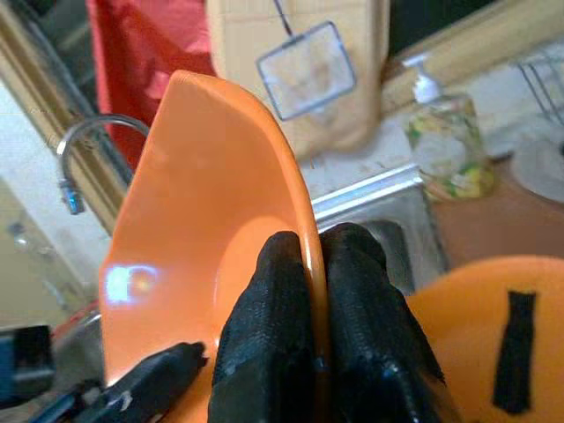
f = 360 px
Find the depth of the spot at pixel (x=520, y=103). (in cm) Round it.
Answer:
49 cm
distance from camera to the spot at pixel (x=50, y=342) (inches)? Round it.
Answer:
9 in
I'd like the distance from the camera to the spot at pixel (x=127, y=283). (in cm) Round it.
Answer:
23 cm
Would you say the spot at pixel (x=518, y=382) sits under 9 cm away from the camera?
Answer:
Nope
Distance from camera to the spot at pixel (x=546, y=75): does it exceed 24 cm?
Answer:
Yep
